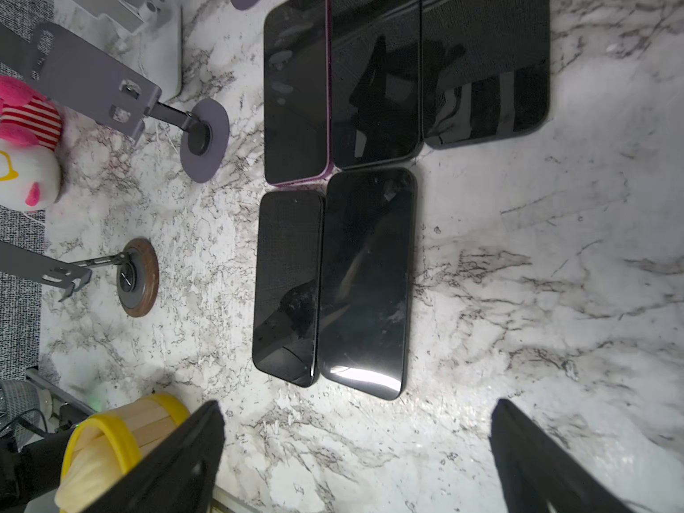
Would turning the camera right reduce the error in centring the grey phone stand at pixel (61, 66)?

no

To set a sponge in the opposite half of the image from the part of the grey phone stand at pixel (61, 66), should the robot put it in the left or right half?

right

